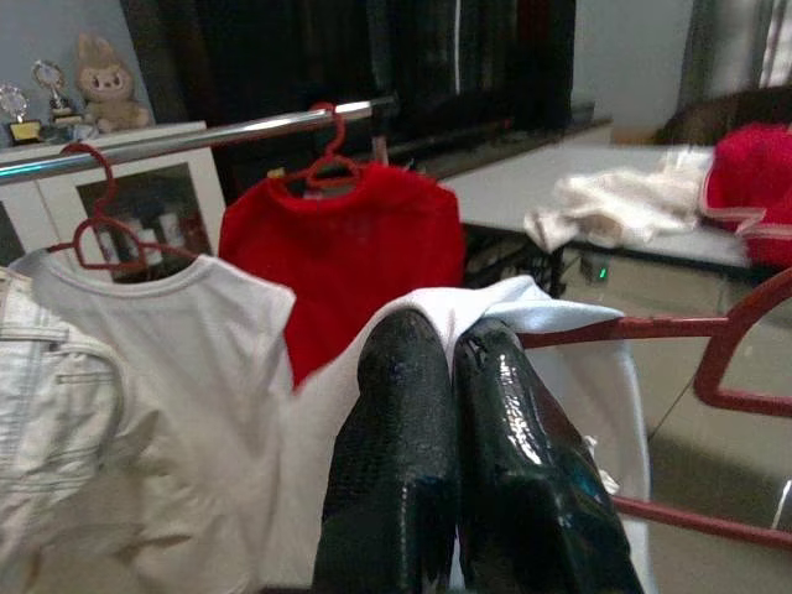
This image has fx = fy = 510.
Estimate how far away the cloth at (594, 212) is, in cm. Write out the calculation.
Physical span ≈ 25.7 cm
Endpoints: (526, 229), (699, 187)
Span in pixels = sqrt((699 - 526)^2 + (229 - 187)^2) = 178 px
Distance from the camera = focal length * physical span / span in pixels = 510 * 25.7 / 178 = 73.6 cm
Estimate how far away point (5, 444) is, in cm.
41.1
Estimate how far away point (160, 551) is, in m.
0.59
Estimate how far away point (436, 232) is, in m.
0.75
